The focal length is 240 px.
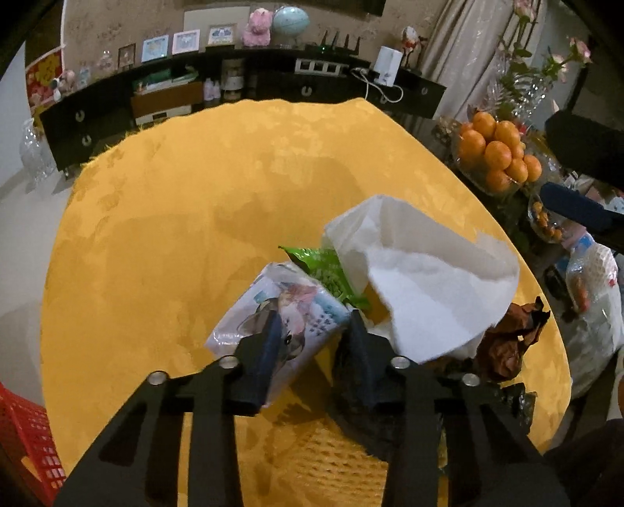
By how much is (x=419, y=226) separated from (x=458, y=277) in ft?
0.107

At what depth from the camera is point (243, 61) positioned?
0.859m

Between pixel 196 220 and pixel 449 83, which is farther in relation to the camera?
pixel 449 83

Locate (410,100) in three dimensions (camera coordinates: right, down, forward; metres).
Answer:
(0.617, -0.993, 1.172)

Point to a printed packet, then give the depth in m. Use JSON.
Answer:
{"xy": [300, 308], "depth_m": 0.115}

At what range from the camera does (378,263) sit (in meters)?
0.110

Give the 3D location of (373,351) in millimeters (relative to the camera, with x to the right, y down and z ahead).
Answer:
(23, 34, 83)

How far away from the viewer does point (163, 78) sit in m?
0.708

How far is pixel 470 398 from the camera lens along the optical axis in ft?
0.175

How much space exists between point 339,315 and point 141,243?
175 millimetres

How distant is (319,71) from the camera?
0.905m

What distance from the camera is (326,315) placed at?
0.112 meters

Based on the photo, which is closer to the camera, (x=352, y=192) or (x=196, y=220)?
(x=196, y=220)

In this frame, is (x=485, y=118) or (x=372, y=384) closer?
(x=372, y=384)

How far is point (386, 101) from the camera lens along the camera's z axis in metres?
1.125

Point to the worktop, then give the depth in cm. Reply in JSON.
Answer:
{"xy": [164, 203], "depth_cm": 19.9}

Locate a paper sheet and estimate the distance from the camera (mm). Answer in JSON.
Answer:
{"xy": [429, 281], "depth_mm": 103}

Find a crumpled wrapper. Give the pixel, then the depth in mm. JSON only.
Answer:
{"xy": [507, 343], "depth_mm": 134}

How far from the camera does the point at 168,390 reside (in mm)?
61

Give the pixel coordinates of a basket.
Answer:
[23,429]

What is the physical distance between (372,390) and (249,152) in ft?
0.921
